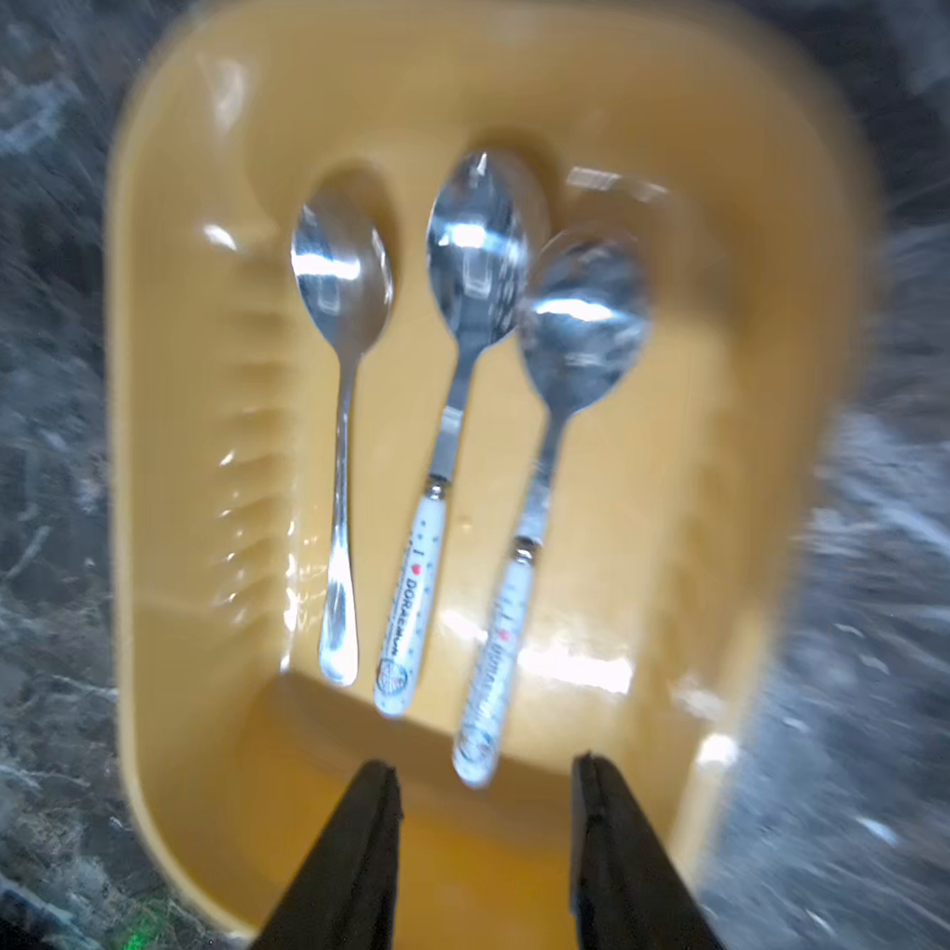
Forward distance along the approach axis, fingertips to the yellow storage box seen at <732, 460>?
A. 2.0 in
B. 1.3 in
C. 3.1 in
C
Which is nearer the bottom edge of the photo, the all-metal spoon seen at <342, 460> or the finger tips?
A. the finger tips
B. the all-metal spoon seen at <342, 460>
A
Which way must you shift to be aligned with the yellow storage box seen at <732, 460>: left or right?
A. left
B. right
B
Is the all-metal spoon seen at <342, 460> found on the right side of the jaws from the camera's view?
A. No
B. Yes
A
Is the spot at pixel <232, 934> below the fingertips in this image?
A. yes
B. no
A
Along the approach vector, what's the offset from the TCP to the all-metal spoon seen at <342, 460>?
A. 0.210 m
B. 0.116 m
B
